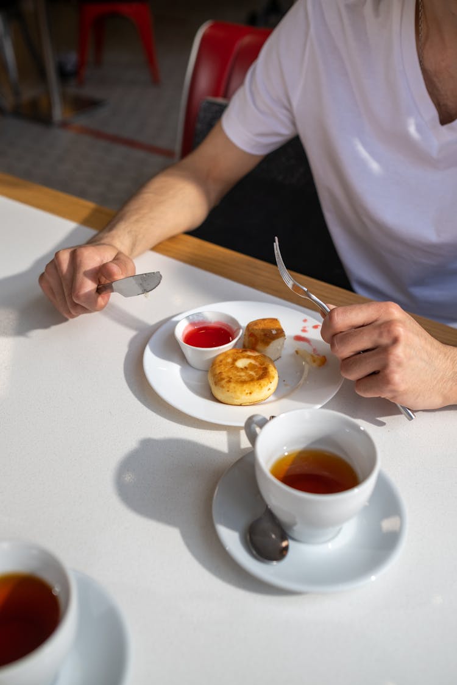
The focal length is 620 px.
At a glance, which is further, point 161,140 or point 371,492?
point 161,140

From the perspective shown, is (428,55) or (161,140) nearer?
(428,55)

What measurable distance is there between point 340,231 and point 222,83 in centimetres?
57

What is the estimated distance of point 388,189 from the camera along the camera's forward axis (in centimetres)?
125

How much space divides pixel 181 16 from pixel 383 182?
20.7ft

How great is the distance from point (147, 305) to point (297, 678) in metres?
0.66

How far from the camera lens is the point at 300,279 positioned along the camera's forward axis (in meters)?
1.13

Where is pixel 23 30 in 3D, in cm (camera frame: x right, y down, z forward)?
(-149, -228, 455)

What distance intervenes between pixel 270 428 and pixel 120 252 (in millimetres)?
515

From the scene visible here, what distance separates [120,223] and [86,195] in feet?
7.58

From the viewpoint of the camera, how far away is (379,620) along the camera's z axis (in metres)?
0.62

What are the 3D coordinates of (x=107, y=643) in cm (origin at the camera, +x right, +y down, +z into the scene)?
(-11, 28, 57)

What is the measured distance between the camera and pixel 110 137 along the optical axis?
4000 mm

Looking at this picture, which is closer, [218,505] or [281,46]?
[218,505]

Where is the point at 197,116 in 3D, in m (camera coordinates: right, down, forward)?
(-0.08, -0.60, 1.66)

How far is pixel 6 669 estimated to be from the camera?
1.51 feet

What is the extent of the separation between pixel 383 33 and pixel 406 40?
6cm

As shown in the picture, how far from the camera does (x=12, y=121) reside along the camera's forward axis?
4180 mm

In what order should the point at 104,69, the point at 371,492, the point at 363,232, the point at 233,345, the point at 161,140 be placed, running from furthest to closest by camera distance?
the point at 104,69, the point at 161,140, the point at 363,232, the point at 233,345, the point at 371,492

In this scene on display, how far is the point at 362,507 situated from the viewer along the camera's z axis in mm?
638

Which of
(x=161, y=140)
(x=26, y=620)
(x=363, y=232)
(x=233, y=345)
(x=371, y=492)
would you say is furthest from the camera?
(x=161, y=140)

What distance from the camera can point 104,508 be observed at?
0.73 metres

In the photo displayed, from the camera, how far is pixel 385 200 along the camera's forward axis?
1.25m
